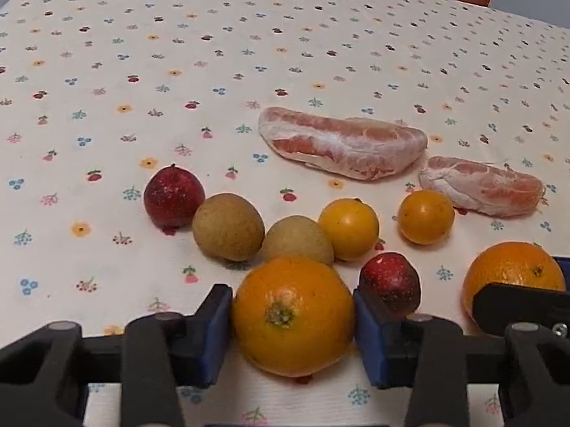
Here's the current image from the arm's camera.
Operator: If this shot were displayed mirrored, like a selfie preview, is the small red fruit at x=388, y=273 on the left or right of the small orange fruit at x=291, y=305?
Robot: Left
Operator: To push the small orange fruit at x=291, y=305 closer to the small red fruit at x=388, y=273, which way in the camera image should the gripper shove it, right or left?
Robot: Right
